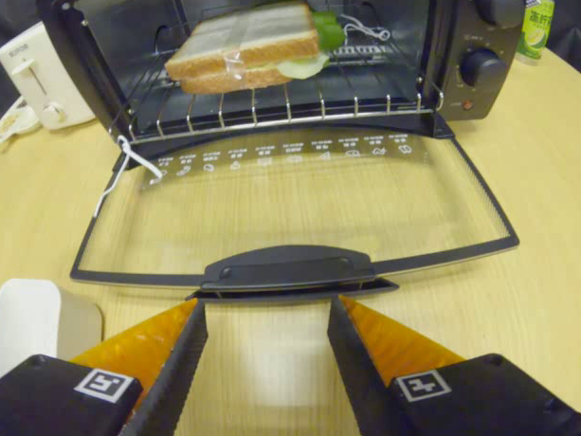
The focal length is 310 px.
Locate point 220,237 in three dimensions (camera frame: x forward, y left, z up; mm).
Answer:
(193, 44, -14)

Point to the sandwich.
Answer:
(245, 48)

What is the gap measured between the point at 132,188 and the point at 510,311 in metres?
0.289

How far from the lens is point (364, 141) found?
238mm

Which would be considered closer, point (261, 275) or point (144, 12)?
point (261, 275)

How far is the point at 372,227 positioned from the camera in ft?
0.635

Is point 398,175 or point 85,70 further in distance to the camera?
point 398,175

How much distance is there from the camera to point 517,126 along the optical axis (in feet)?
0.803

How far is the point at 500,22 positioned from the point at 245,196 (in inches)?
8.96

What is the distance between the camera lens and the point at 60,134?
28.1 centimetres

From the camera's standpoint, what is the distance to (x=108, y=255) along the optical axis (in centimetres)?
18.5

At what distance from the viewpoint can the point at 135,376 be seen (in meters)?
0.079

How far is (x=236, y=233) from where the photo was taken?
0.194 m

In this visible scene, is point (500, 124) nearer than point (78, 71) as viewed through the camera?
No

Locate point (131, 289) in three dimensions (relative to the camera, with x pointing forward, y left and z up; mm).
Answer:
(175, 100, -54)

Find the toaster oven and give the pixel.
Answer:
(281,28)

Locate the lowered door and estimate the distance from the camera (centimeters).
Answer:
[290,217], 20.0 centimeters

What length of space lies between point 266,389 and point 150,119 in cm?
23.2

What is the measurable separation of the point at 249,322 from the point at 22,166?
0.336 metres

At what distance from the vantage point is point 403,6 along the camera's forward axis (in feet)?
0.589
